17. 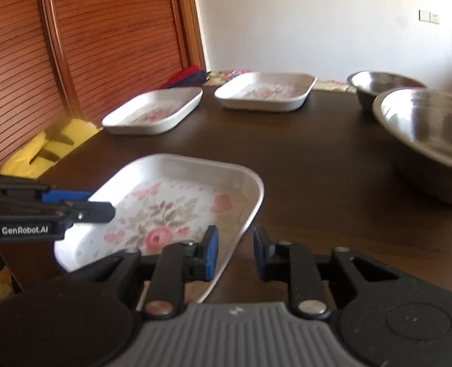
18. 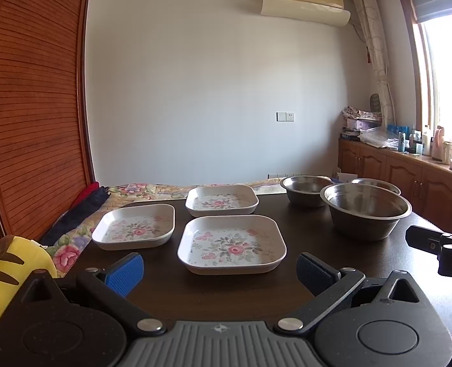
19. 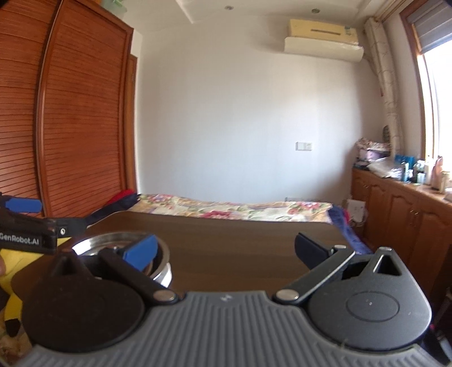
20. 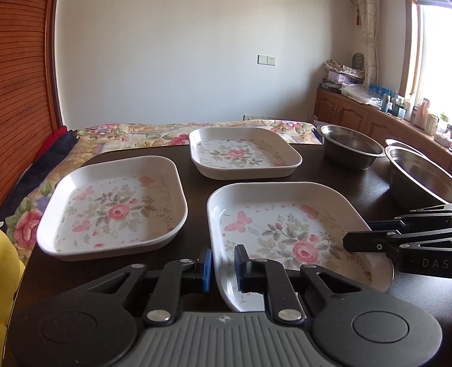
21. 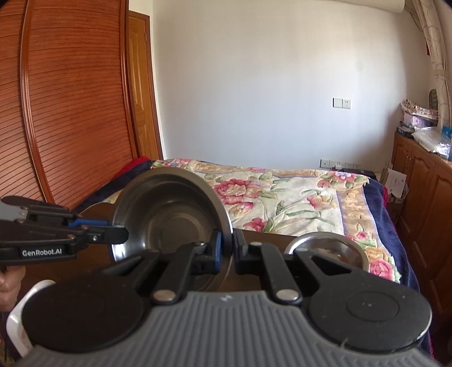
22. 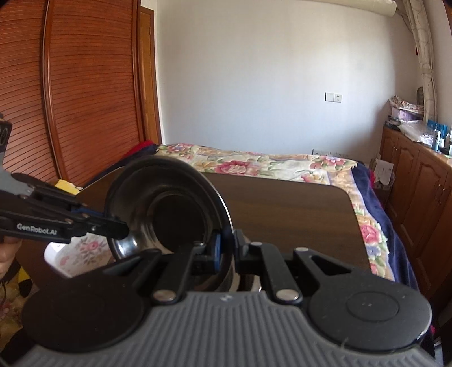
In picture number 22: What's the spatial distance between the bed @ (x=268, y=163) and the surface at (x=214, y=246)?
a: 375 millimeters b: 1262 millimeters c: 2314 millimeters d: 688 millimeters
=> b
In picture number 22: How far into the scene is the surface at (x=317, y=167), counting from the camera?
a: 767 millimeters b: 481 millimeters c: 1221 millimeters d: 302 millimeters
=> c
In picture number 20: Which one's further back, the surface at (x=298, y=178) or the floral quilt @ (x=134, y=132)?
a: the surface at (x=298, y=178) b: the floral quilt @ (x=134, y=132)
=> b
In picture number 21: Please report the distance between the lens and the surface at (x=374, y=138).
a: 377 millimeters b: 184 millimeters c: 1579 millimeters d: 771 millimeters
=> c
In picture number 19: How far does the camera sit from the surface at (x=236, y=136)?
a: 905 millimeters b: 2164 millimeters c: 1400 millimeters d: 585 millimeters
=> b
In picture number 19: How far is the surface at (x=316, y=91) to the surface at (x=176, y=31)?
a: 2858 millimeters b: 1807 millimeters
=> b
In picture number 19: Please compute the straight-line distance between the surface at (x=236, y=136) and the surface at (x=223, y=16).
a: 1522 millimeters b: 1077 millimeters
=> a
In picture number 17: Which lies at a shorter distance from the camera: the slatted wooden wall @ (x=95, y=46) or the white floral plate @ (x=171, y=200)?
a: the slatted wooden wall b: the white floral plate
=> b
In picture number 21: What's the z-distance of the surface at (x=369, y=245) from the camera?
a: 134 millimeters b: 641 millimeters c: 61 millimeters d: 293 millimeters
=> b
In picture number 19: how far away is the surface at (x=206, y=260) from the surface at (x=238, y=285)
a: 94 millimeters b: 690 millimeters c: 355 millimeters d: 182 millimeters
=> a
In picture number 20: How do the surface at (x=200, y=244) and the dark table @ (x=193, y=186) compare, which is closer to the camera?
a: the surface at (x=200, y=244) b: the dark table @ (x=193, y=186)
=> a
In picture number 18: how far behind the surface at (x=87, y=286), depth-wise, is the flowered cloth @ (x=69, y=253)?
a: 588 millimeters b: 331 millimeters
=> a
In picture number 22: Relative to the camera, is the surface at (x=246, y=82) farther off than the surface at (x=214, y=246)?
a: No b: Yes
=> b
